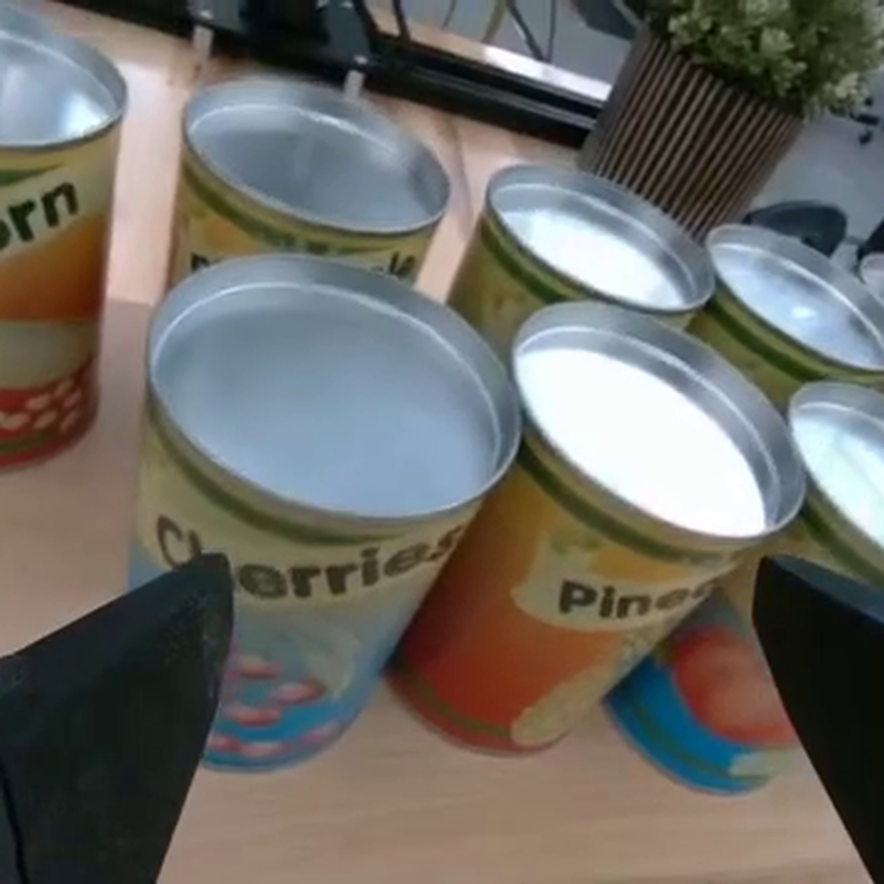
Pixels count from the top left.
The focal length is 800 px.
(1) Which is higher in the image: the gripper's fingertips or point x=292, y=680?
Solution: The gripper's fingertips are higher in the image.
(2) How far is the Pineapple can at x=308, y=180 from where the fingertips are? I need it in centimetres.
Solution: I'd put it at 12.2 cm.
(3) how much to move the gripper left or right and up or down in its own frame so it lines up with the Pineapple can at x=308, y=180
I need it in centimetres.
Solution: The gripper should go 4.0 cm to the left and 4.8 cm up.
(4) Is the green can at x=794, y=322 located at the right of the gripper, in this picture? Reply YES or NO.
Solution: YES
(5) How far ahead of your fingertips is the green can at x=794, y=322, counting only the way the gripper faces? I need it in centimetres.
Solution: The green can at x=794, y=322: 12.4 cm.
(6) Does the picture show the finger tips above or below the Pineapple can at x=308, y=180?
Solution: The finger tips appear below the Pineapple can at x=308, y=180 in the picture.
